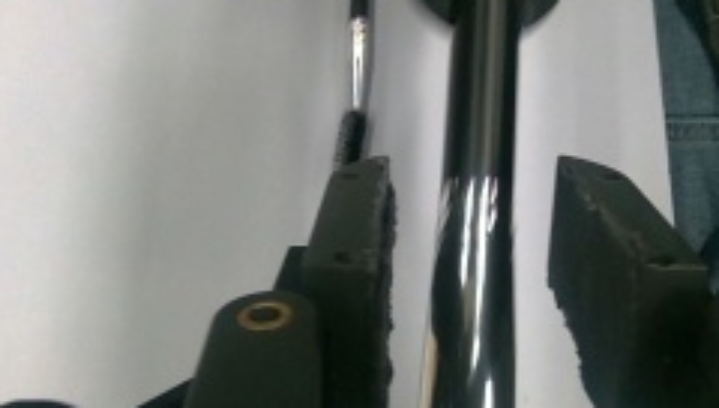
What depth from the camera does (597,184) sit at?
0.095 m

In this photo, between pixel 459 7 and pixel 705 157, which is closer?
pixel 459 7

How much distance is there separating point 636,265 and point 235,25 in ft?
0.566

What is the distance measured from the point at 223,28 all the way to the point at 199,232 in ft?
0.222

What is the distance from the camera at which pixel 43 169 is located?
0.212m

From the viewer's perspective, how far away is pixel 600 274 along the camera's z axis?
8.4 cm

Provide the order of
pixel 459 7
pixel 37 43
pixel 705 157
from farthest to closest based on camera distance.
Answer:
pixel 705 157
pixel 37 43
pixel 459 7

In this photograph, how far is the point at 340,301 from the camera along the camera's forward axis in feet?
0.254

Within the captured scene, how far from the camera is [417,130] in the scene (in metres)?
0.200

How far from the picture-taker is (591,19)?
200 mm

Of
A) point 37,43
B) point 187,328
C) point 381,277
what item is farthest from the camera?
point 37,43

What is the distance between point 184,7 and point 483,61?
0.470 feet

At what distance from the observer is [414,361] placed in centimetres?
18.5

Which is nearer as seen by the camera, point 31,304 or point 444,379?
point 444,379

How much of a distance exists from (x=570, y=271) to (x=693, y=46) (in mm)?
245

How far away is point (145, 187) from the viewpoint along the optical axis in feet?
0.678

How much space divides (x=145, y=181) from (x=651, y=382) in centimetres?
16.8

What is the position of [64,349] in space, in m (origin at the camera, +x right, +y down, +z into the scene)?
(-0.085, 0.042, 0.199)

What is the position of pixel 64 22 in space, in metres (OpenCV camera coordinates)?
(-0.098, -0.061, 0.223)

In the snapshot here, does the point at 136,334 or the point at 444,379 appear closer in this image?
the point at 444,379

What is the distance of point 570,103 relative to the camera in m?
0.195

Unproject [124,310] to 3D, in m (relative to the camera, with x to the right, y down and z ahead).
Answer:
(-0.068, 0.031, 0.199)

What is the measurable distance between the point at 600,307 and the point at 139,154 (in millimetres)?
163
